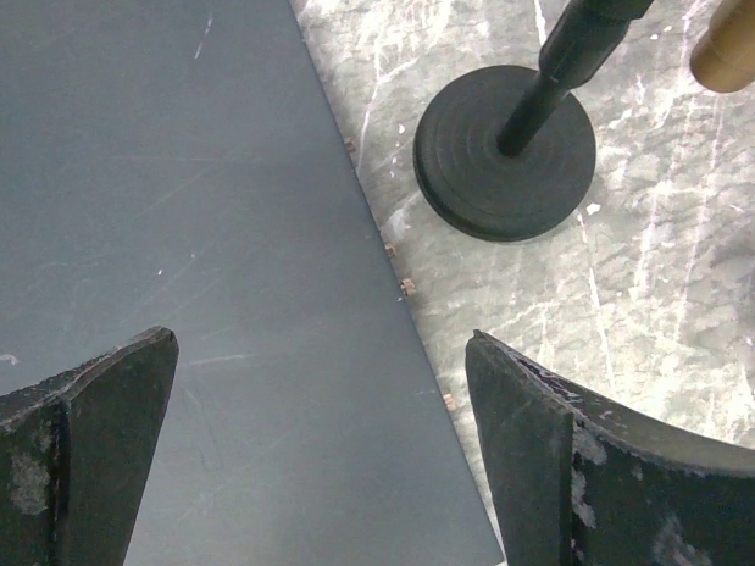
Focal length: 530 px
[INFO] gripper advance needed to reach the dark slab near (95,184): 144 millimetres
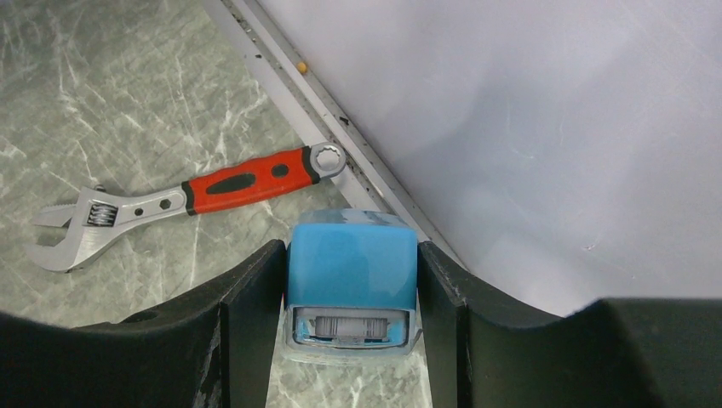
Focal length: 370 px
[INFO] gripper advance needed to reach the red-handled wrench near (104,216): 95 millimetres
